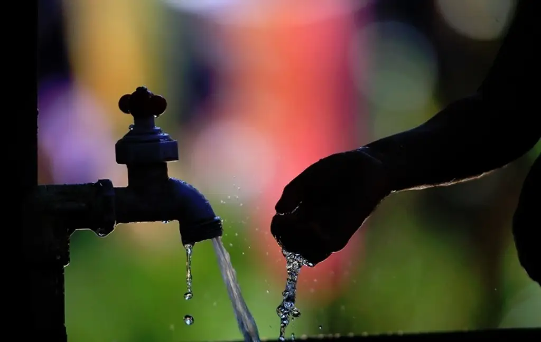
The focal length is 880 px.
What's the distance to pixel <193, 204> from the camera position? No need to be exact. approx. 53 centimetres
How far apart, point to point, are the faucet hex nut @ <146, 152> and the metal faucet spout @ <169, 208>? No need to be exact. approx. 4 centimetres
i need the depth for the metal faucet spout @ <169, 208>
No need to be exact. approx. 53 centimetres
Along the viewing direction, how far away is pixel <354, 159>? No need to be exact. approx. 50 centimetres
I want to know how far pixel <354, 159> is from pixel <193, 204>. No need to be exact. approx. 10 centimetres
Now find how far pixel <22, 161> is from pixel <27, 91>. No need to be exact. approx. 4 centimetres
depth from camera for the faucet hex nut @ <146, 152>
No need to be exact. approx. 52 centimetres
